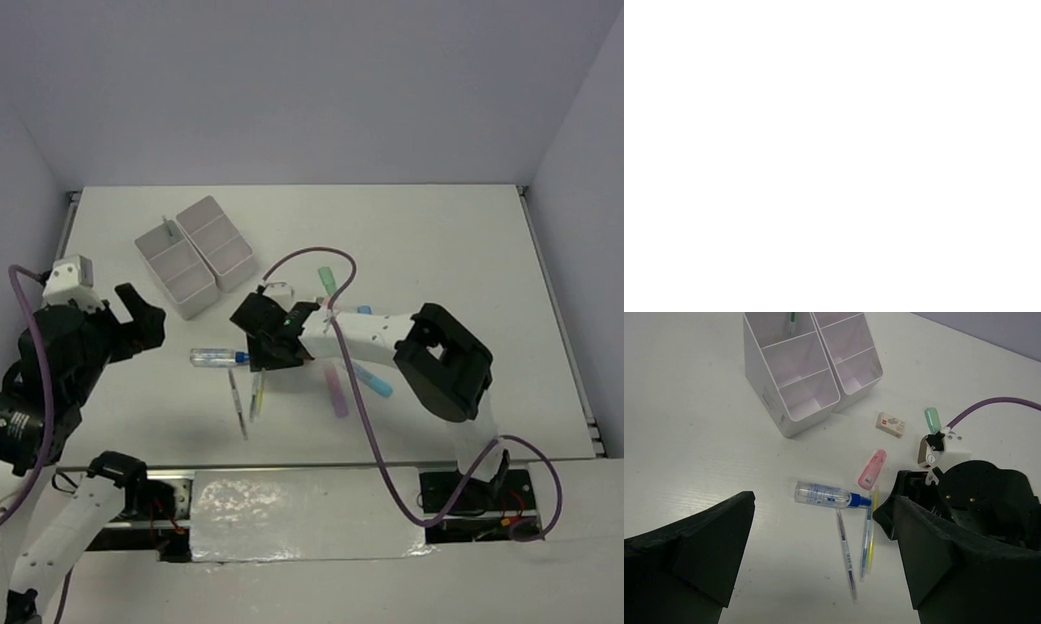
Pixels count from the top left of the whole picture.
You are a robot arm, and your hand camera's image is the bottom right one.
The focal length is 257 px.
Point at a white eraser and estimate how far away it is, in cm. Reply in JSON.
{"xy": [891, 425], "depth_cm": 49.6}
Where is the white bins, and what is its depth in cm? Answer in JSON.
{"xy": [800, 371], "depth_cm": 44.9}
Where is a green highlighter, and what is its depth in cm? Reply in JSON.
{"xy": [931, 419], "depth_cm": 54.3}
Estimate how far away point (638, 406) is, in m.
0.374
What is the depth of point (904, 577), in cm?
44.3
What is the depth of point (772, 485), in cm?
40.9
